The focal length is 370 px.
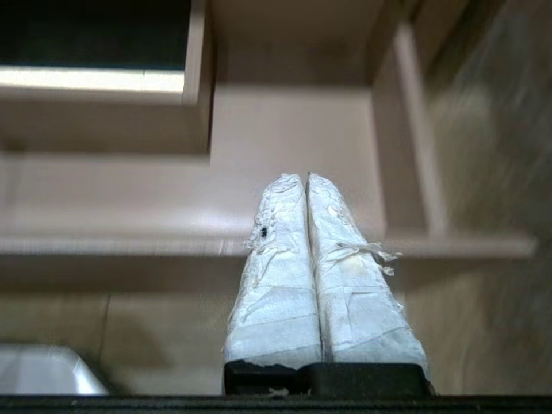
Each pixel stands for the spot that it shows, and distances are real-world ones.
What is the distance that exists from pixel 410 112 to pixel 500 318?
28.1cm

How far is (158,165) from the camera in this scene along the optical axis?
20.57 inches

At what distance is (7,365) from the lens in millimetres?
419

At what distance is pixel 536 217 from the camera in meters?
0.408

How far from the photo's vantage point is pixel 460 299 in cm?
54.5

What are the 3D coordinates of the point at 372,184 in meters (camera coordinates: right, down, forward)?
(0.138, -0.033, 0.538)

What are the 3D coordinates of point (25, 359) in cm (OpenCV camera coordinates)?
(-29.3, 17.8, 42.4)

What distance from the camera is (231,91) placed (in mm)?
581

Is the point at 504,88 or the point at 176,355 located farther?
the point at 176,355

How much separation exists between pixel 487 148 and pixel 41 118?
57.3 centimetres

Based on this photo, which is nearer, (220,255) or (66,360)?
(220,255)

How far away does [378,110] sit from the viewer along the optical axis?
1.808 feet

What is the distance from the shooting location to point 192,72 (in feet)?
1.438

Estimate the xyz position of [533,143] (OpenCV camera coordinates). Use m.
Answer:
(0.287, -0.071, 0.415)

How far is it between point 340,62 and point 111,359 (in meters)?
0.649

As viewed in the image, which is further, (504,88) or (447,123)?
(447,123)

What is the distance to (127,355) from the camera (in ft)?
2.145

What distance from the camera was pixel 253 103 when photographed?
1.890ft

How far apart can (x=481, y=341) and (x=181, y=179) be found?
466mm

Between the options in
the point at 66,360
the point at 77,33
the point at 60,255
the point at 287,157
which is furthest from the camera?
the point at 77,33

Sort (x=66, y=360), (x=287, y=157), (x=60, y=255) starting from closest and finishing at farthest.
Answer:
(x=60, y=255) < (x=66, y=360) < (x=287, y=157)

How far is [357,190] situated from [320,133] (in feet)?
0.344

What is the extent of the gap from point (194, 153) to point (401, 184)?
287mm
